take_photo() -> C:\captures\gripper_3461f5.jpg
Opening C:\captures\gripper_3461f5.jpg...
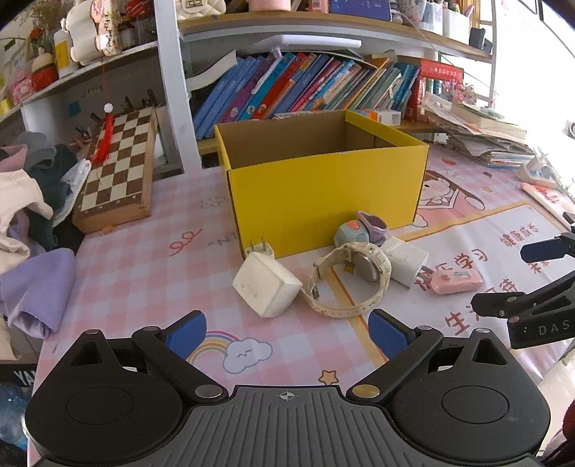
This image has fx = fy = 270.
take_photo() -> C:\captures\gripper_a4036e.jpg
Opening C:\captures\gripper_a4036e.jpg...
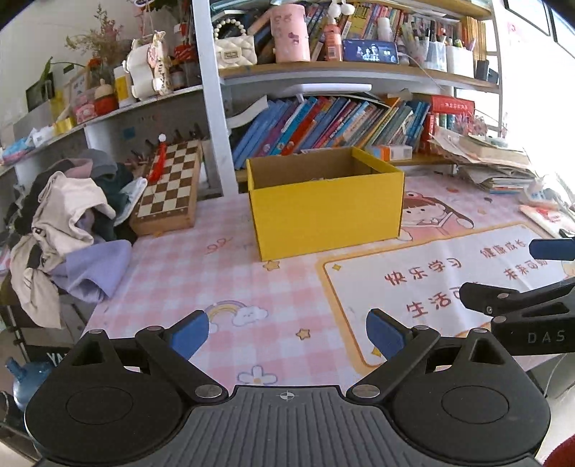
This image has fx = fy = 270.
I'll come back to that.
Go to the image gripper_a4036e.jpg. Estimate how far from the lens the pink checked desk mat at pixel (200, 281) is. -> 393 mm
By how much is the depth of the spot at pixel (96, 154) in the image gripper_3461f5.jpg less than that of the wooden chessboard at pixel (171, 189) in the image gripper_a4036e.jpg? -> 153 mm
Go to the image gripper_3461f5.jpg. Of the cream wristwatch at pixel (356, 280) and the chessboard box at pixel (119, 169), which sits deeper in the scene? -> the chessboard box
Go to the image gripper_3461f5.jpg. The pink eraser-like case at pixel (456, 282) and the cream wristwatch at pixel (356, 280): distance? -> 113 mm
